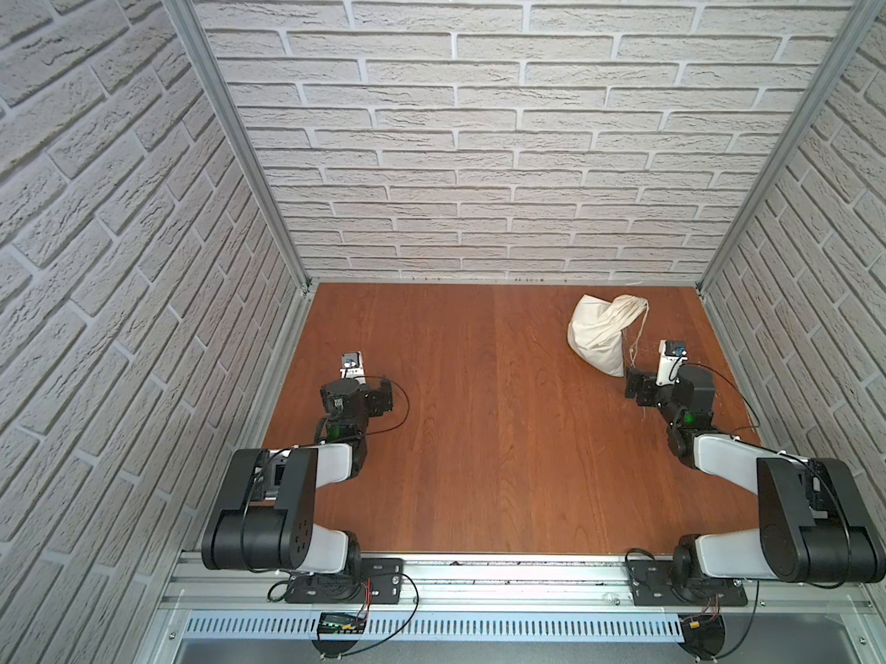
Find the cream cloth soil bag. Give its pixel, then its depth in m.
(595, 332), 0.961 m
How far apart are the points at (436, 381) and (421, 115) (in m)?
0.594
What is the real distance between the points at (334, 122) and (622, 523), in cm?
101.9
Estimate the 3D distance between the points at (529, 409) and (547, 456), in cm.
11.6
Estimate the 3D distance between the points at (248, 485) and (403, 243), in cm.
80.4
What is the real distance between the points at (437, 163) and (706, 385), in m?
0.732
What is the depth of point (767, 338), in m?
1.002
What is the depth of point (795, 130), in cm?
88.9
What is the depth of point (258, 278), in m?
1.031
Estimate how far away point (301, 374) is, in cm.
104.3
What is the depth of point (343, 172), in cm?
100.4
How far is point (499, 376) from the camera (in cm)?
103.5
